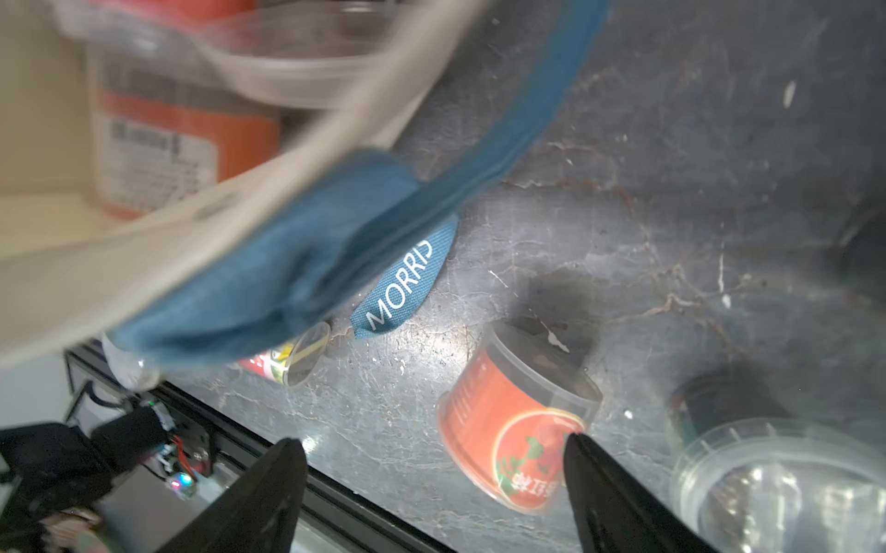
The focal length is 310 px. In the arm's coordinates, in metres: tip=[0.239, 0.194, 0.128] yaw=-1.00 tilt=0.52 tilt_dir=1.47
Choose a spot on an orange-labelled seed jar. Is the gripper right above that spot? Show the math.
Orange-labelled seed jar: at (515, 420)
Going straight down, the gripper lands at: (483, 374)
Offset right in the image ≈ 0.016 m
Offset up in the image ≈ -0.014 m
Image right, in the arm's axes = (cos(yaw), sin(yaw)) = (cos(-1.00), sin(-1.00)) = (0.540, -0.841)
Image up, in the arm's axes = (-sin(yaw), cos(yaw)) = (0.841, 0.540)
Move = offset right × image right + offset up × image up = 0.016 × (0.540, -0.841) + (-0.014) × (0.841, 0.540) = (-0.003, -0.021) m
Target = tip + move = (0.239, 0.194) + (-0.003, -0.021) = (0.236, 0.173) m
Distance to move = √((-0.003)² + (-0.021)²) = 0.021 m
Lined up (within 0.02 m)? 0.021 ≥ 0.02, so no
